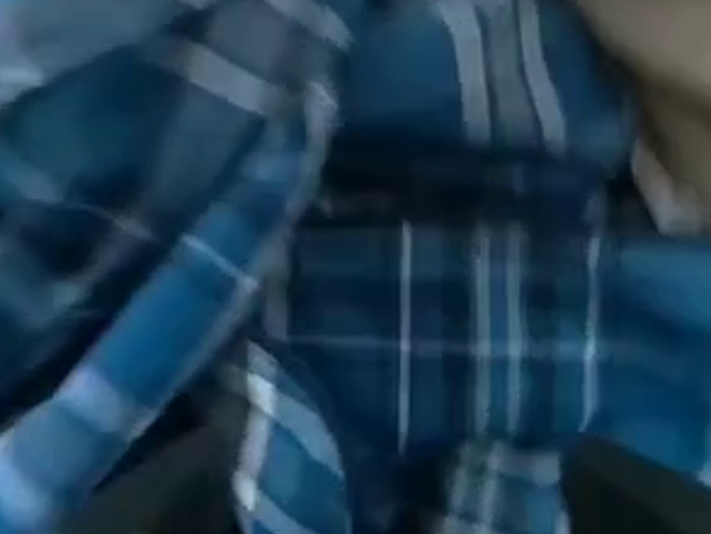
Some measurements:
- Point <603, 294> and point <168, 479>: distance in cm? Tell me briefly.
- About 10.7 centimeters.
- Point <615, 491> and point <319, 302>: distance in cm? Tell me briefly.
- About 8.2 centimeters.
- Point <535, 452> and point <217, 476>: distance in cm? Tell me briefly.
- About 8.2 centimeters.
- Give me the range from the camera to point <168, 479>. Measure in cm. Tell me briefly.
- 8.3 centimeters from the camera.
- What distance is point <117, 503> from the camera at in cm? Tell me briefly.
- Its depth is about 7.7 centimeters.
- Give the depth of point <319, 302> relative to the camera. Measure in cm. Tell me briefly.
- Around 15.7 centimeters.
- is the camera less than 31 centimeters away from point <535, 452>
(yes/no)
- yes
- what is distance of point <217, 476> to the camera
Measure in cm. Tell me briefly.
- It's about 9.3 centimeters away.
